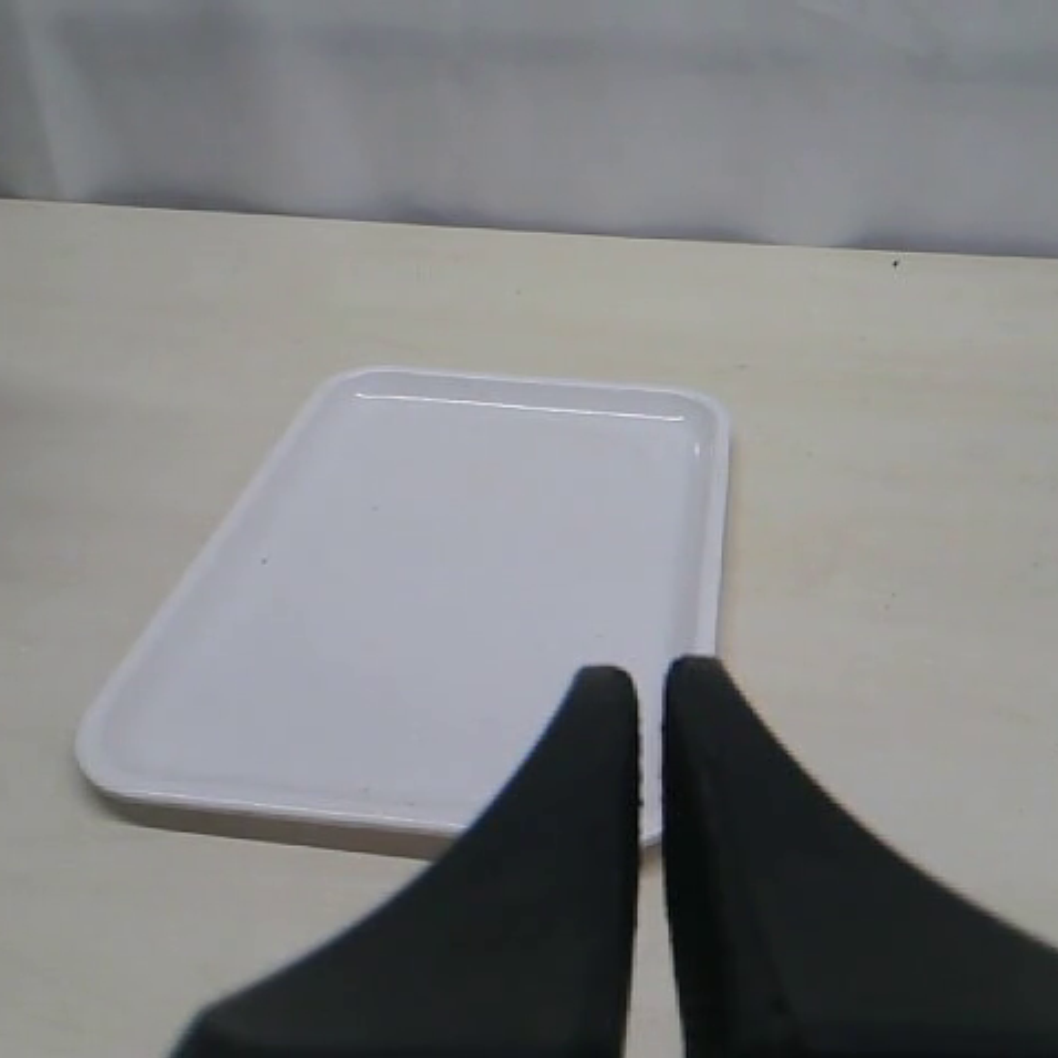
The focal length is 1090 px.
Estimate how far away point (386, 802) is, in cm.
33.7
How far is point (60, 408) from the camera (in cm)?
52.6
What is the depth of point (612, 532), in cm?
45.2
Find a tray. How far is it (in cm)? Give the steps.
Position in the image: (448, 541)
Edges: (179, 582), (715, 625)
Apparent span = √((715 − 179)² + (625 − 582)²) = 538 px
Physical span ≈ 20.0 cm
Depth = focal length × physical span / apparent span = 1090 × 20.0 / 538 = 40.5 cm
